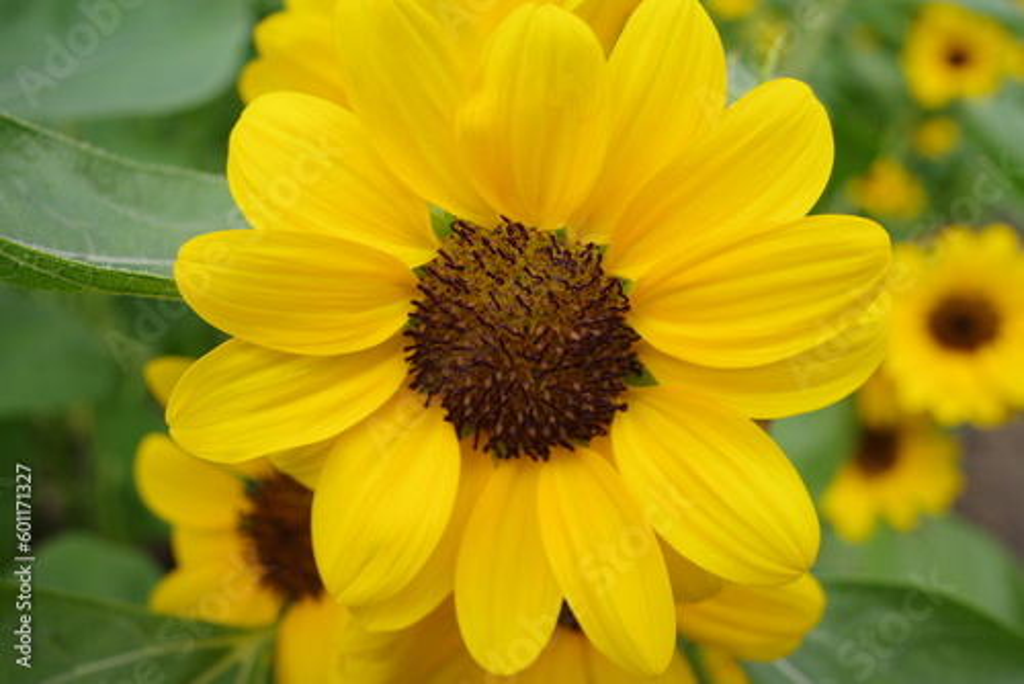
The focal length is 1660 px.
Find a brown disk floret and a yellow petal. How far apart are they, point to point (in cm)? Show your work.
Brown disk floret: pixel (521, 338), depth ≈ 27.7 cm
Yellow petal: pixel (764, 293), depth ≈ 25.5 cm
Gap in the image plane ≈ 3.8 cm
Depth gap = 27.7 − 25.5 = 2.2 cm
Distance = √(gap in the image plane² + depth gap²) = √(3.8² + 2.2²) = 4.4 cm
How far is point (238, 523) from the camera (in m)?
0.34
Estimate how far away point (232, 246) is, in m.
0.25
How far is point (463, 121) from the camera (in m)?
0.26
